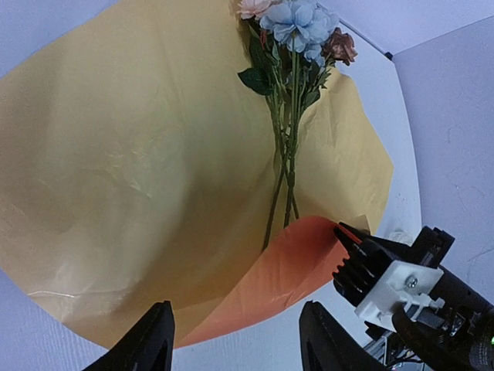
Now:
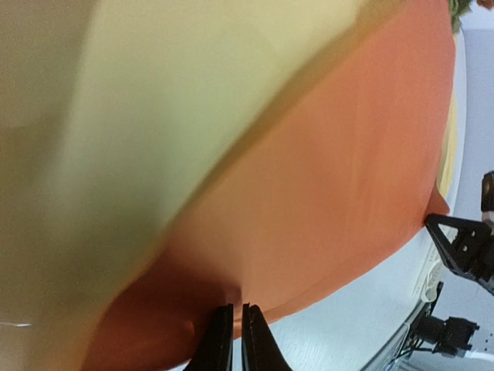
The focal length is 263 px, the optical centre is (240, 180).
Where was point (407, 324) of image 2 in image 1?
[384, 337]
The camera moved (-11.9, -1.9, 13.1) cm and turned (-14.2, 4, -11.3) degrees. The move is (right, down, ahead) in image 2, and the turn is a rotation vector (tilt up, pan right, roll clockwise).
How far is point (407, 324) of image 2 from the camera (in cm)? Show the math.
Match in image 1: (384, 337)
Lens distortion: too large to triangulate
Depth: about 39.4 cm
